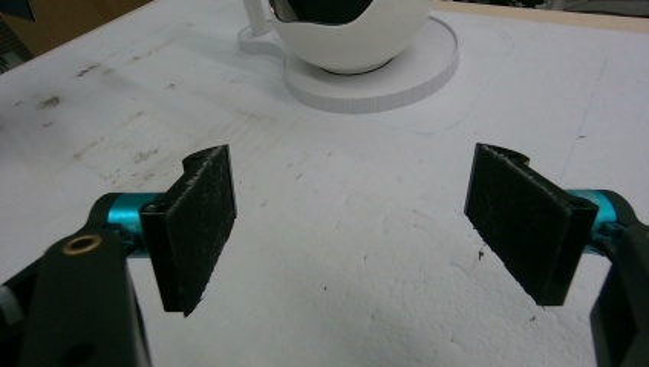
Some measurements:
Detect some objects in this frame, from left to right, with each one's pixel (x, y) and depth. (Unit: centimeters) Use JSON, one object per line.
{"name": "white kettle", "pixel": [348, 37], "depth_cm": 24.3}
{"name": "white round base", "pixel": [430, 61], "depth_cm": 28.5}

